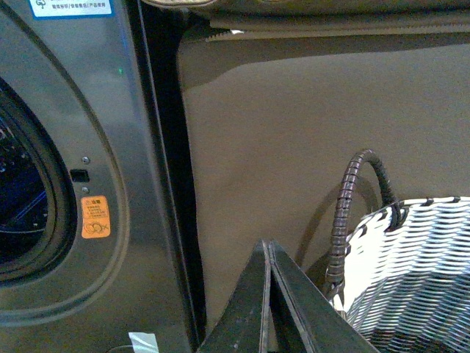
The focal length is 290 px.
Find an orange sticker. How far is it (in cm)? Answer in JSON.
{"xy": [97, 222], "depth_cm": 33.7}
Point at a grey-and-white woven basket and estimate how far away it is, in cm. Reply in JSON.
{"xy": [416, 290], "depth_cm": 7.7}
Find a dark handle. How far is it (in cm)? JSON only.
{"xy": [335, 270], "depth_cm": 20.2}
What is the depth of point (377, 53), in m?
0.256
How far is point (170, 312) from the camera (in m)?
0.401
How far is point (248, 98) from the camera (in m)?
0.279
